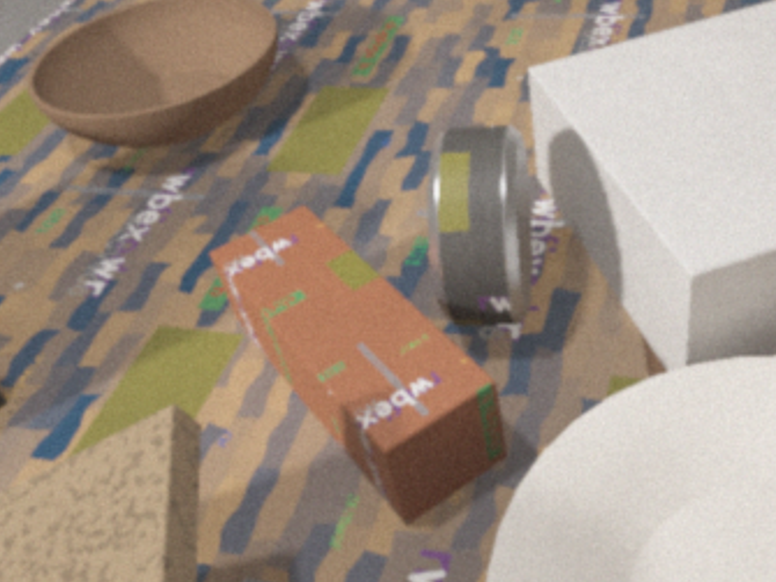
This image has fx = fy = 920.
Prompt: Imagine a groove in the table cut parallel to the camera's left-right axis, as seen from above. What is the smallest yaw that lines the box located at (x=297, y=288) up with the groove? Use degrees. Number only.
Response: 58

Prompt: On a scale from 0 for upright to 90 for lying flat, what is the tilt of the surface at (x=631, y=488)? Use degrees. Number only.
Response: 65

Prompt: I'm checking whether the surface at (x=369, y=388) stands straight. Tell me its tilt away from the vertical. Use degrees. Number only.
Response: 90

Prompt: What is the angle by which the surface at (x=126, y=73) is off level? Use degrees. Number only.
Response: 39

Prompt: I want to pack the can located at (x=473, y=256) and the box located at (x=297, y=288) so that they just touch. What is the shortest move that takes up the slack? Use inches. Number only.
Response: 0.5

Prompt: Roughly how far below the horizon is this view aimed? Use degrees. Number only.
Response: 41

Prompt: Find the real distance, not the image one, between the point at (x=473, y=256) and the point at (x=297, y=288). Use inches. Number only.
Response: 3.0

